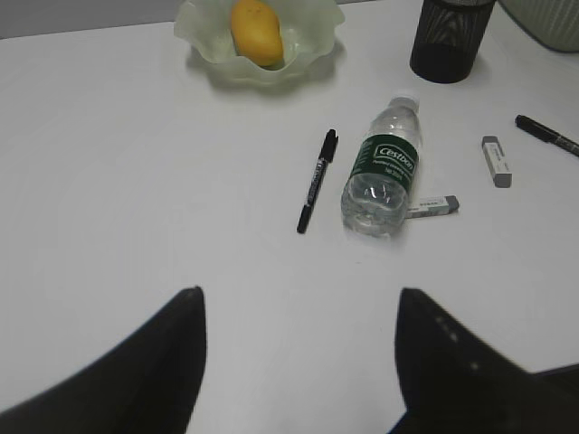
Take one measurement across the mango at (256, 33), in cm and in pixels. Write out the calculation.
Physical size: about 6.0 cm
Endpoints: (233, 36), (280, 31)
Size in the image = sqrt((280 - 233)^2 + (36 - 31)^2) = 47 px
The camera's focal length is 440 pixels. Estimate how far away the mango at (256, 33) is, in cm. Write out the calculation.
Depth = focal length * physical size / size in the image = 440 * 6.0 / 47 = 56.2 cm
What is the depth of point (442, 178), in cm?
46.2
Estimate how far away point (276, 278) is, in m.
0.391
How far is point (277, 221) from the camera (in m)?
0.429
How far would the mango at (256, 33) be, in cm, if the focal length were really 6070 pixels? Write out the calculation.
Depth = focal length * physical size / size in the image = 6070 * 6.0 / 47 = 774.9 cm
